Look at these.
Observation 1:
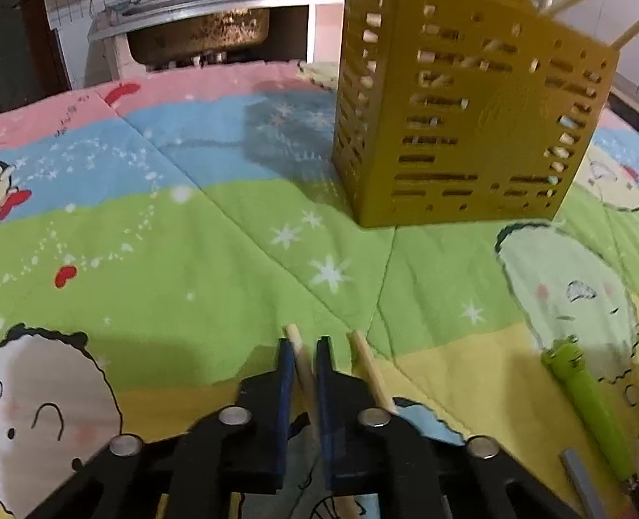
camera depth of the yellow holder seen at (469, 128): 6.0in
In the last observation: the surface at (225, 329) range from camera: 5.6in
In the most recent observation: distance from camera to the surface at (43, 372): 4.6in
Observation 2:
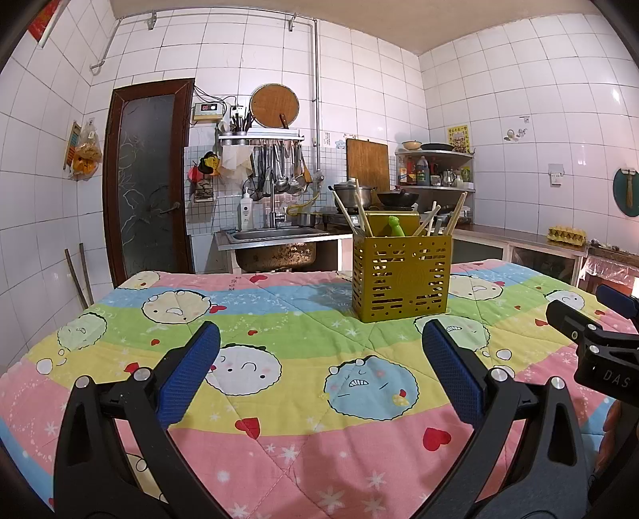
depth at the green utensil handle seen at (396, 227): 15.8in
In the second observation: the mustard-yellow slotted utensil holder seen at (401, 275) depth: 14.1in
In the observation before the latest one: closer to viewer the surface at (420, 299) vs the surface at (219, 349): the surface at (219, 349)
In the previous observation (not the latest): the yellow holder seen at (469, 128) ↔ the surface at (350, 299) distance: 4.0in
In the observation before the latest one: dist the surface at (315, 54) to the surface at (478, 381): 43.5in
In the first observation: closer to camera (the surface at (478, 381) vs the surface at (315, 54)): the surface at (478, 381)
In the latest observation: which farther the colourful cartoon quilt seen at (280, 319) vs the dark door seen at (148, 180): the dark door
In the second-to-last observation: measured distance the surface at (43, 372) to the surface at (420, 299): 7.1in
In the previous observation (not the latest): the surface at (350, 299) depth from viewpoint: 6.2in
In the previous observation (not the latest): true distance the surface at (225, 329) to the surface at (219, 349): 0.4in
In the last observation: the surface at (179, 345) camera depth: 11.0in
